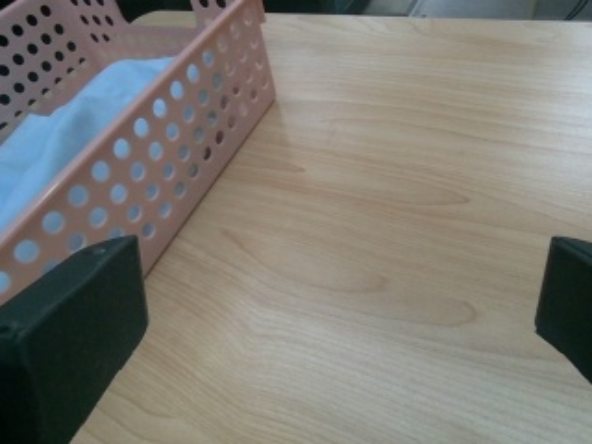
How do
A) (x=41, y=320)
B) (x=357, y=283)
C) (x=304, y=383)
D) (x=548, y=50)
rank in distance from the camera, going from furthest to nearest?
(x=548, y=50) > (x=357, y=283) > (x=304, y=383) > (x=41, y=320)

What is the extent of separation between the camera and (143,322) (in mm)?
86

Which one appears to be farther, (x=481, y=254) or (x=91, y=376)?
(x=481, y=254)

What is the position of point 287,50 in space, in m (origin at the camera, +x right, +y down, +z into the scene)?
(-0.007, -0.146, 0.344)

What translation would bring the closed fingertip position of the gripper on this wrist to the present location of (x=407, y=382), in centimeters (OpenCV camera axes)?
(3.5, 6.0, 5.3)

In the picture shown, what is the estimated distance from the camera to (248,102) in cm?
27.2

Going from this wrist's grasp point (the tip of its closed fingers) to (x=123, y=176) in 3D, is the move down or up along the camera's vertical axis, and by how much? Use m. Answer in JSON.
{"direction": "up", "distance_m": 0.028}

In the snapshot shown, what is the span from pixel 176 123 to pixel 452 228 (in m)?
0.155

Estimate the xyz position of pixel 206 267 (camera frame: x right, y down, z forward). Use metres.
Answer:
(-0.050, 0.025, 0.225)

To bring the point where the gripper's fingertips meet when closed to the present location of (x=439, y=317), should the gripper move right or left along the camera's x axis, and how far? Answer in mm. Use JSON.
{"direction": "right", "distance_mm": 52}

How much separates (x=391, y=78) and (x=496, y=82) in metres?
0.070

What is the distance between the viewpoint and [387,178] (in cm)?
23.3

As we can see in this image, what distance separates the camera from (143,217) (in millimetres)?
213

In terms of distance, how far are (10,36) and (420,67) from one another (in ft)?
1.021

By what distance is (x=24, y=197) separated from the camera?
0.183 meters

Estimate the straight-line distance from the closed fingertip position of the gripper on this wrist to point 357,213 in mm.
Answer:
114

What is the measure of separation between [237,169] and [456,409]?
0.186 metres

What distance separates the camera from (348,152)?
0.830 feet

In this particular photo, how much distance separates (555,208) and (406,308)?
9.3 cm

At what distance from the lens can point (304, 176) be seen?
0.819 ft

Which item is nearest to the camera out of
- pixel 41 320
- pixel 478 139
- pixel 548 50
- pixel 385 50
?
pixel 41 320

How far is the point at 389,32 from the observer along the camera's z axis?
327 millimetres

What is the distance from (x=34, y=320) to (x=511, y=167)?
0.747 ft

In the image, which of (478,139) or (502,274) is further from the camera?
(478,139)

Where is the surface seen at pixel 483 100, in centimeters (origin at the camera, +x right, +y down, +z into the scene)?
(12.1, -7.8, 25.4)

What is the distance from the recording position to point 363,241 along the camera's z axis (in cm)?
21.1

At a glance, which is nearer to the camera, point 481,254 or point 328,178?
point 481,254
